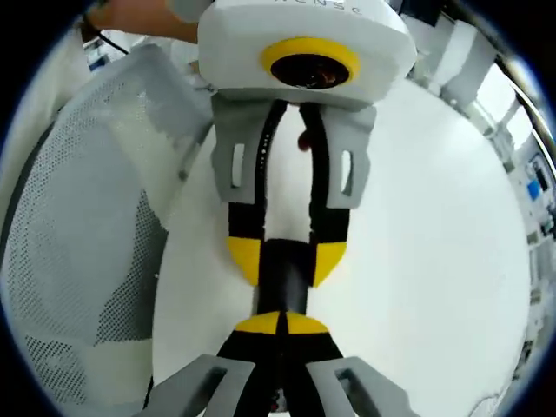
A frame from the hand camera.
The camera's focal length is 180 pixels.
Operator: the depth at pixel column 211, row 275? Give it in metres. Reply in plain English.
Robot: Measured from the camera, pixel column 211, row 275 is 0.154 metres away.
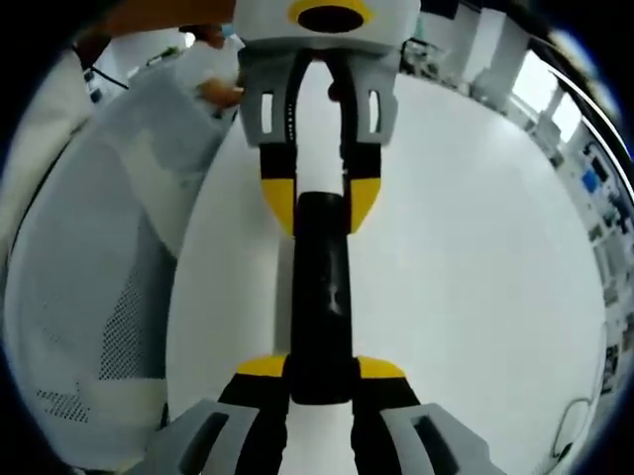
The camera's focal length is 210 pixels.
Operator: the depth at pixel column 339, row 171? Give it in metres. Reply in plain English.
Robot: Measured from the camera, pixel column 339, row 171 is 0.238 metres away.
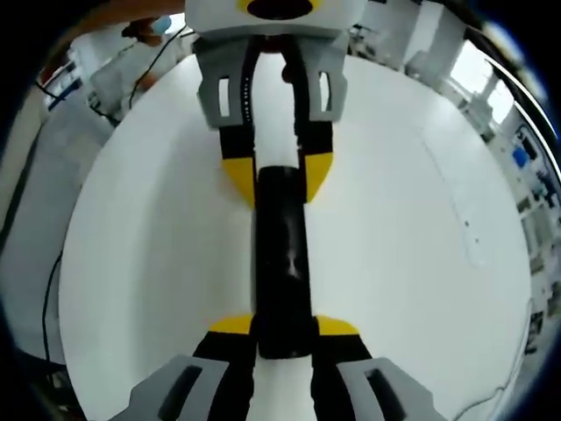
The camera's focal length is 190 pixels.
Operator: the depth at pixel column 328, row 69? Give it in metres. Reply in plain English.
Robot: Measured from the camera, pixel column 328, row 69 is 0.086 metres away.
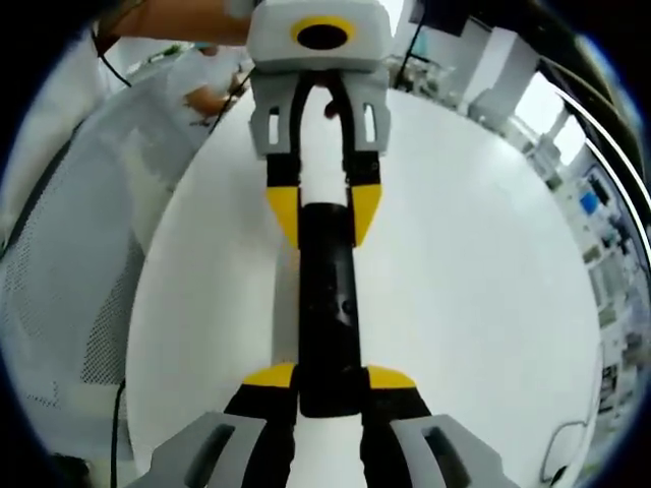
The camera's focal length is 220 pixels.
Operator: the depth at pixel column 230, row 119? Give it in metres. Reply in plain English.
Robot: Measured from the camera, pixel column 230, row 119 is 0.307 metres away.
